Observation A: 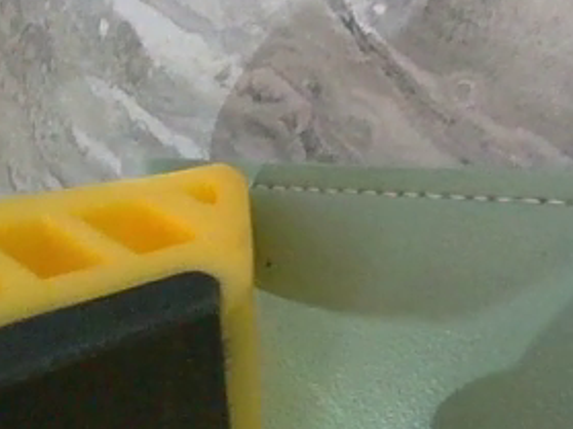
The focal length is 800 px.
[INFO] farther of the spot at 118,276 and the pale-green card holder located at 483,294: pale-green card holder located at 483,294
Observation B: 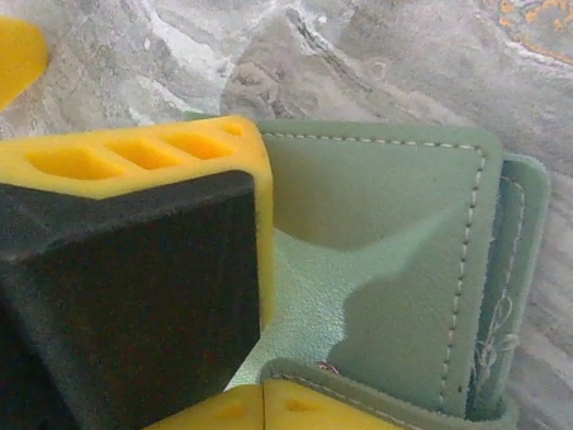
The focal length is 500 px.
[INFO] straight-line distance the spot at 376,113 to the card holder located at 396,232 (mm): 28
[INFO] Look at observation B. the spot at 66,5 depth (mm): 150
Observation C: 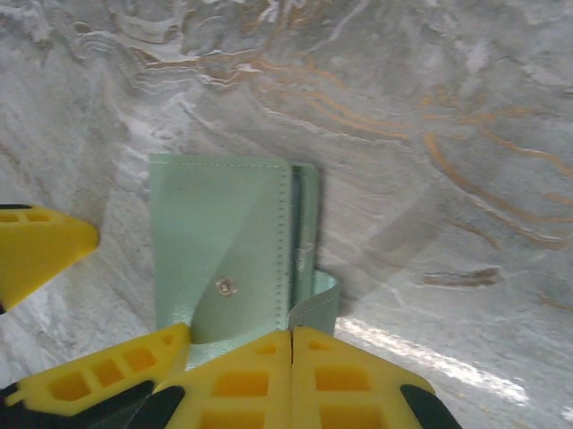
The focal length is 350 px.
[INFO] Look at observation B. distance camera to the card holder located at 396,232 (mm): 89
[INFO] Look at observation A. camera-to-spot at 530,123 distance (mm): 99
